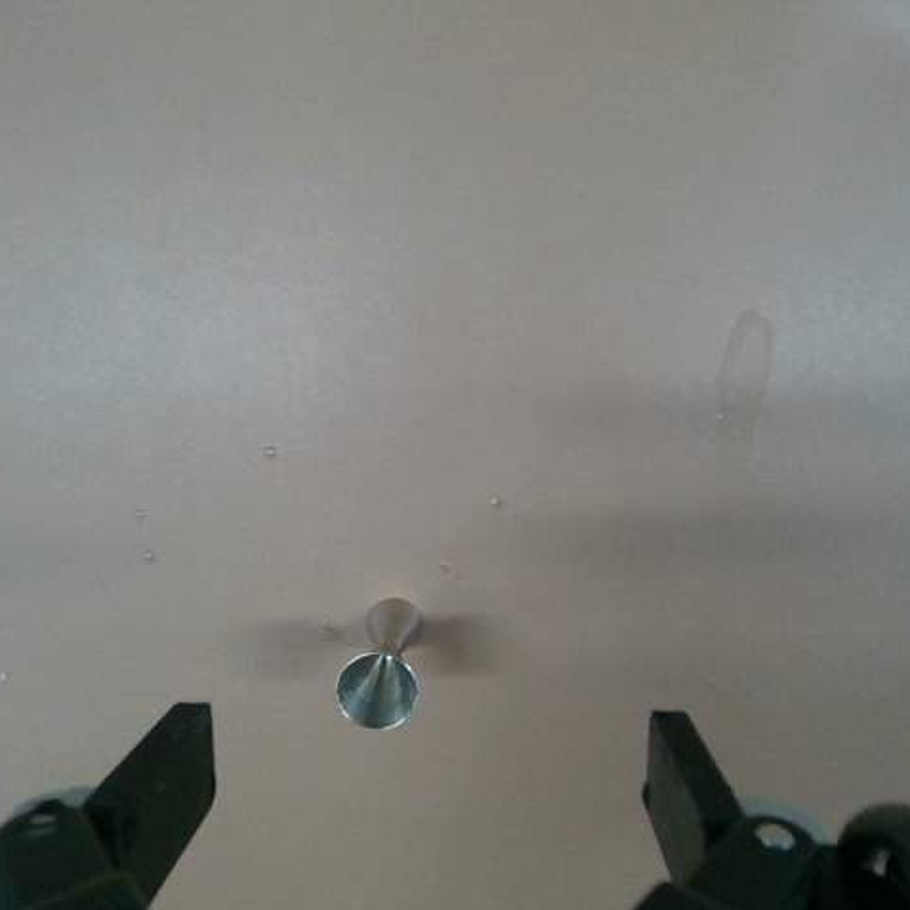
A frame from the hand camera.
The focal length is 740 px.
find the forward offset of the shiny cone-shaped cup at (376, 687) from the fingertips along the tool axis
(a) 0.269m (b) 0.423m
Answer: (a) 0.269m
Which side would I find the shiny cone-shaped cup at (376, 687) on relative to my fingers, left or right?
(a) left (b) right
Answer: (a) left
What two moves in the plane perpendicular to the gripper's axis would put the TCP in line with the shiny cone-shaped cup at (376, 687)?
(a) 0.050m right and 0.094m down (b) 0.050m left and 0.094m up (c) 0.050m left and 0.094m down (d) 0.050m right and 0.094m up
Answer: (c) 0.050m left and 0.094m down
